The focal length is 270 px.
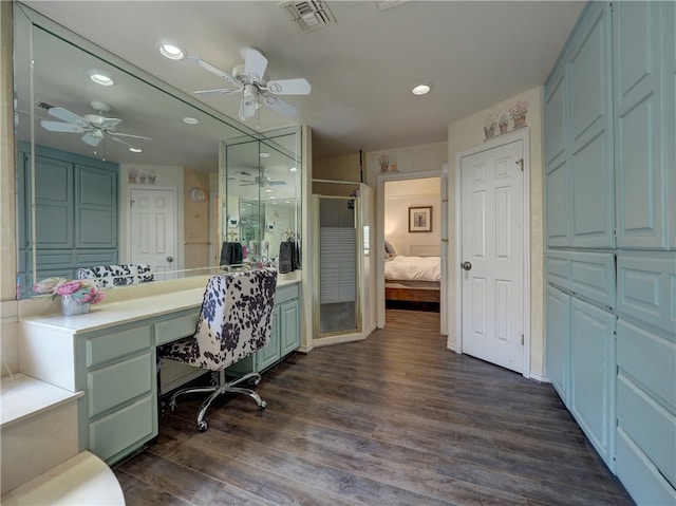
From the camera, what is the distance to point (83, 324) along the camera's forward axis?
1.30 m

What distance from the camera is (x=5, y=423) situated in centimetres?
105

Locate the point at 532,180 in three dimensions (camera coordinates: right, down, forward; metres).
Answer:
(1.67, -0.62, 2.33)

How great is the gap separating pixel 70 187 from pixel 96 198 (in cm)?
14

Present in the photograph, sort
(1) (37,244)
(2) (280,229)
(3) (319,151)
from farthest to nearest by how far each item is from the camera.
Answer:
(3) (319,151) > (2) (280,229) > (1) (37,244)

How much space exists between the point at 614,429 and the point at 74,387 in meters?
2.54

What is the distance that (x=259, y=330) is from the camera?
6.43 ft

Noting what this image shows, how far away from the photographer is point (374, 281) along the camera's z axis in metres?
3.84

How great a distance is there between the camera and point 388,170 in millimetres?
3809

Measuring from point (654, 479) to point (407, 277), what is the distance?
4.00 metres

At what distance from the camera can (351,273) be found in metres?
3.50

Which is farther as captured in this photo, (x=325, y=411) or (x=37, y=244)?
(x=325, y=411)

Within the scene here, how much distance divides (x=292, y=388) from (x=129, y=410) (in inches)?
44.4

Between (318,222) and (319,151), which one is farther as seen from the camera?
(319,151)

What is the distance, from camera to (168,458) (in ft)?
4.93

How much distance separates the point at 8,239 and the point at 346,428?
2.14 metres

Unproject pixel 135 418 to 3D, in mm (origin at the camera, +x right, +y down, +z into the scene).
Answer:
(-1103, 904, 1484)

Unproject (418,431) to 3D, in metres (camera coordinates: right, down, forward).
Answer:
(0.51, 1.12, 1.70)

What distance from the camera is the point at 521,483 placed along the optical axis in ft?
4.33

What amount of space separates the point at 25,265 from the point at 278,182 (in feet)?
7.19

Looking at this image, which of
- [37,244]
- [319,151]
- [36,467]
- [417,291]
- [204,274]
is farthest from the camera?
[417,291]

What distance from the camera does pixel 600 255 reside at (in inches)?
54.9
